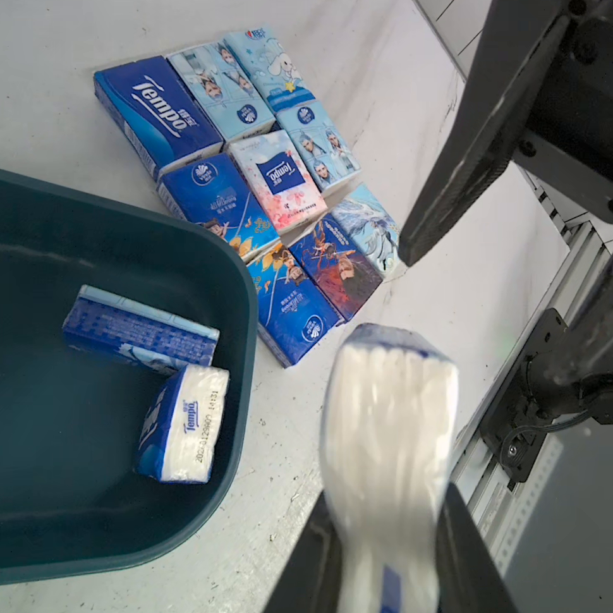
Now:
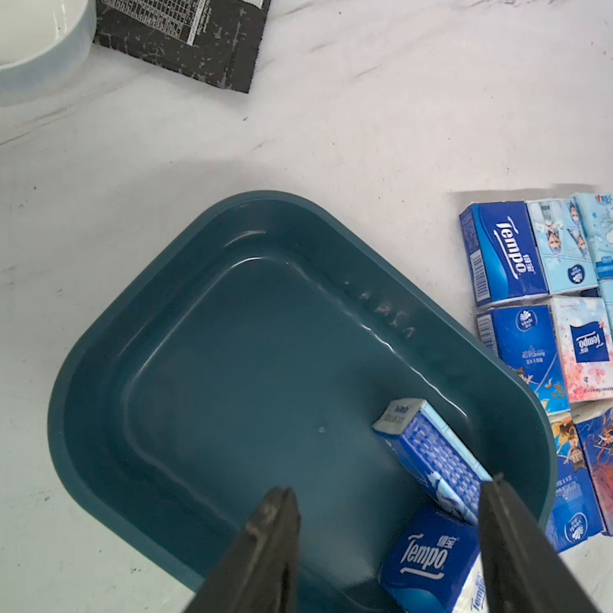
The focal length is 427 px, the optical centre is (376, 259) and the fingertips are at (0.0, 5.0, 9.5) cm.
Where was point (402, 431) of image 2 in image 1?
[66, 326]
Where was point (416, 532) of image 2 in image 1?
[148, 409]
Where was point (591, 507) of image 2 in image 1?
[322, 307]
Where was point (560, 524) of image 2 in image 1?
[296, 333]
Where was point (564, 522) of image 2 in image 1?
[299, 329]
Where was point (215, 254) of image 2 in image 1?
out of view
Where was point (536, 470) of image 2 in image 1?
[239, 295]
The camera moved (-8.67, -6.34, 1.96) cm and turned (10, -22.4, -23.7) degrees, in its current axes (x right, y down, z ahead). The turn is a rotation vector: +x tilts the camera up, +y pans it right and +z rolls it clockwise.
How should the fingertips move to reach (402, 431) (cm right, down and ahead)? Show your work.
Match in image 1: (66, 326)
Lens distortion: small
With the camera's turn undone = (66, 326) rotated by (-10, 22.4, 23.7) degrees = (252, 304)
Disparity in x = 252 − 402 = -150 px
Pixels from centre = 252 − 376 = -124 px
Depth = (focal length × move right − pixels from centre × move ahead) / disparity = (427 × (-8.67) − (-124) × 1.96) / (-150) = (-3702.09 − (-243.04)) / (-150) = -3459.05 / (-150) = 23.1 cm
Right of the camera ≈ 1.4 cm
Down from the camera ≈ 8.7 cm
From the fingertips = (right, down, depth) − fingertips = (1.4, 8.7, 23.1) − (0.0, 5.0, 9.5) = (1.4, 3.7, 13.6) cm
Between the fingers? no
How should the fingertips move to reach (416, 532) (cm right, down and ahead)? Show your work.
Match in image 1: (148, 409)
Lens distortion: small
With the camera's turn undone = (148, 409) rotated by (-10, 22.4, 23.7) degrees = (273, 403)
Disparity in x = 273 − 416 = -143 px
Pixels from centre = 273 − 376 = -103 px
Depth = (focal length × move right − pixels from centre × move ahead) / disparity = (427 × (-8.67) − (-103) × 1.96) / (-143) = (-3702.09 − (-201.88)) / (-143) = -3500.21 / (-143) = 24.5 cm
Right of the camera ≈ 2.3 cm
Down from the camera ≈ 14.7 cm
From the fingertips = (right, down, depth) − fingertips = (2.3, 14.7, 24.5) − (0.0, 5.0, 9.5) = (2.3, 9.7, 15.0) cm
Between the fingers? no
